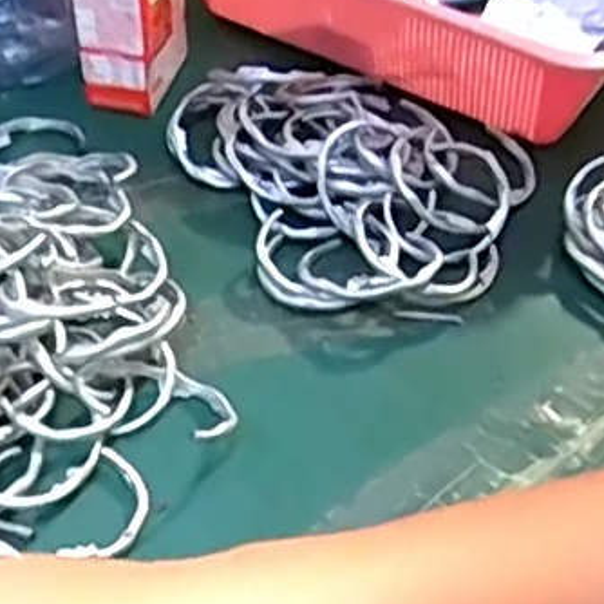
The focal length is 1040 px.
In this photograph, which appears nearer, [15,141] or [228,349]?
[228,349]

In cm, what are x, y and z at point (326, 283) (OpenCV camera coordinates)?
(1.1, -0.9, 48.2)

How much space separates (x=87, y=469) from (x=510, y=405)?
0.183m

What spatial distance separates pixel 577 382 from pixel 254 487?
0.512ft

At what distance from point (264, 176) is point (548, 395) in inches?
7.21

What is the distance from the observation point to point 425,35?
1.796 feet

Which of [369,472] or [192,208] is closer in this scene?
[369,472]

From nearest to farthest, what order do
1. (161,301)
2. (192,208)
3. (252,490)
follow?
1. (252,490)
2. (161,301)
3. (192,208)

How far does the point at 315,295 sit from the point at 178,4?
0.687 ft

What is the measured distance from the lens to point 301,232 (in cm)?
51.5

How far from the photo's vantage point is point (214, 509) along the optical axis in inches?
16.31

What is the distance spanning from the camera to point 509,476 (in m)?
0.436

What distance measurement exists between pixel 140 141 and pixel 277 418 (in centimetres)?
20.2

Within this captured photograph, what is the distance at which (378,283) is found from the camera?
47.7 centimetres

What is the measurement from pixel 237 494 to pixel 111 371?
78mm

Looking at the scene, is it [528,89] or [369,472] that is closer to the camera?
[369,472]

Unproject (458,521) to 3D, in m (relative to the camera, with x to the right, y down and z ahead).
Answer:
(0.046, 0.065, 0.311)

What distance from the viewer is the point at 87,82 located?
22.50 inches

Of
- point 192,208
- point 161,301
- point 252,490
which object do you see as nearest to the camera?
point 252,490

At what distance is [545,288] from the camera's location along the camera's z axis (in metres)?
0.508

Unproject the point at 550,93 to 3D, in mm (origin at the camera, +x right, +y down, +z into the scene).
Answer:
(127, -106, 527)

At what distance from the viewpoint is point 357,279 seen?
1.573 feet

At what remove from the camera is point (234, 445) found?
43.3 cm
